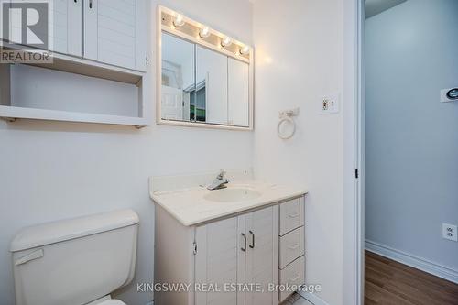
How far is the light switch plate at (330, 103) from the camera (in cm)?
129.7
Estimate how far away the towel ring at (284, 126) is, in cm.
154.1
